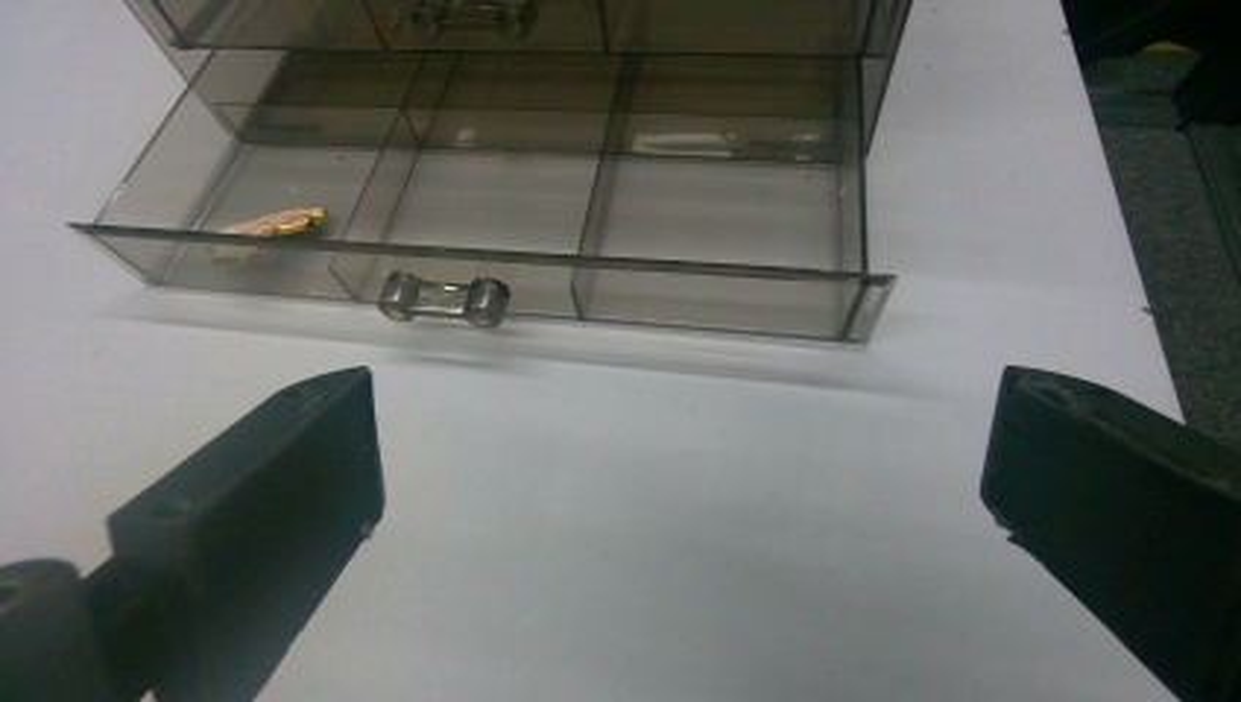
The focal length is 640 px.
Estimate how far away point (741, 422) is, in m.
0.164
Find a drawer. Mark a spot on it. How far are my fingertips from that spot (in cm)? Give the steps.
Where the fingertips would meet: at (669, 387), depth ≈ 11.2 cm
Drawer: at (627, 182), depth ≈ 21.1 cm
Ahead = object depth - fingertip depth = 21.1 - 11.2 = 9.9 cm
Right of the fingertips ≈ -0.6 cm
Down from the fingertips ≈ -6.2 cm
Distance = sqrt(ahead^2 + right^2 + down^2) = sqrt(9.9^2 + (-0.6)^2 + (-6.2)^2) = 11.7 cm
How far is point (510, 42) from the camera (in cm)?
18.5
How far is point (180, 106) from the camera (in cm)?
21.0
